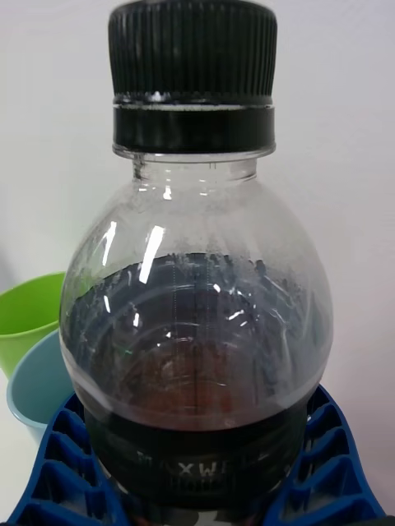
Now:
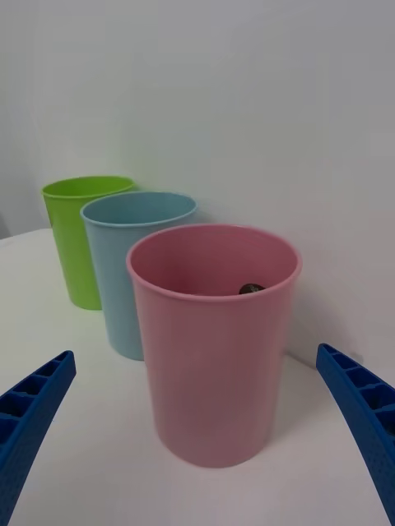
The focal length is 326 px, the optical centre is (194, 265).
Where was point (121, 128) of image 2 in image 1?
[74, 219]
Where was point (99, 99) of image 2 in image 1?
[45, 182]
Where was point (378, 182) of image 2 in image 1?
out of view
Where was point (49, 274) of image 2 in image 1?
hidden
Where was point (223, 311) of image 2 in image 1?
out of view
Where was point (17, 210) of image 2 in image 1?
out of view
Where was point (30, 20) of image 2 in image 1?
out of view
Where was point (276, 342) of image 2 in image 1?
out of view
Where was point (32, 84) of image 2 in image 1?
out of view
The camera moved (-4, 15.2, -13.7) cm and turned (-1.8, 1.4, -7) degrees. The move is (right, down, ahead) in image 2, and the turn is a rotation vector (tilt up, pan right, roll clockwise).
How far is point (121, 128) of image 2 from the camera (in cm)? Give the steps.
Match in image 1: (74, 219)
Lens distortion: small
With the camera's turn undone = (74, 219) rotated by (1.8, -1.4, 7) degrees = (71, 193)
Shift in y = 193 − 128 = 65 px
Pixels from centre = 193 − 265 = -72 px
Depth = (focal length × move down − pixels from centre × move ahead) / shift = (326 × 15.2 − (-72) × (-13.7)) / 65 = (4955.2 − 986.4) / 65 = 3968.8 / 65 = 61.1 cm
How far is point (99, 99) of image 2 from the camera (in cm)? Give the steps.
Match in image 1: (45, 182)
Lens distortion: small
With the camera's turn undone = (45, 182) rotated by (1.8, -1.4, 7) degrees = (46, 152)
Shift in x = 46 − 99 = -53 px
Pixels from centre = 46 − 194 = -148 px
Depth = (focal length × move right − pixels from centre × move ahead) / shift = (326 × (-4) − (-148) × (-13.7)) / (-53) = (-1304 − 2027.6) / (-53) = -3331.6 / (-53) = 62.9 cm
